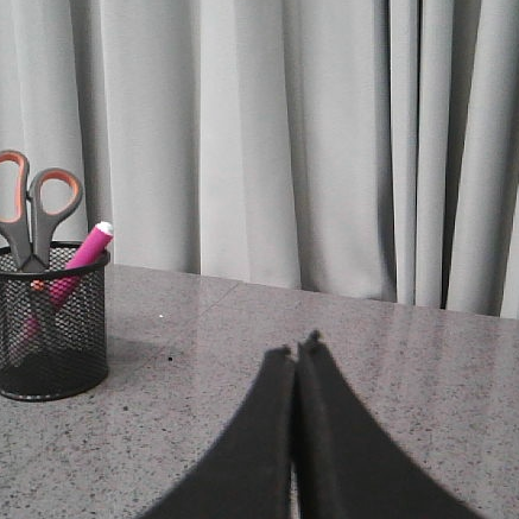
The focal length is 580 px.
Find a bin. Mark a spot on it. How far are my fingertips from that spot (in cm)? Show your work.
Where the fingertips would meet: pixel (302, 389), depth ≈ 11.7 cm
Bin: pixel (43, 328), depth ≈ 42.1 cm
Ahead = object depth - fingertip depth = 42.1 - 11.7 = 30.4 cm
Right of the fingertips ≈ -18.5 cm
Down from the fingertips ≈ 3.8 cm
Straight-line distance = sqrt(ahead^2 + right^2 + down^2) = sqrt(30.4^2 + (-18.5)^2 + 3.8^2) = 35.8 cm
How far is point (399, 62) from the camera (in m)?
0.62
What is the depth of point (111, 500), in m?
0.32
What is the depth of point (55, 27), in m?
0.70
